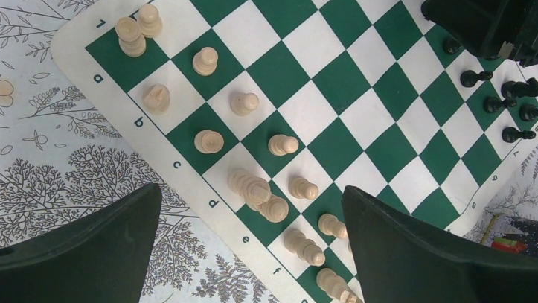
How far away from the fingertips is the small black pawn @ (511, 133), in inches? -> The gap is 11.5 inches.
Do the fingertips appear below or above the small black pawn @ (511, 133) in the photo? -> The fingertips appear below the small black pawn @ (511, 133) in the photo.
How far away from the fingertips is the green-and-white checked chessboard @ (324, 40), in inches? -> The gap is 6.1 inches.
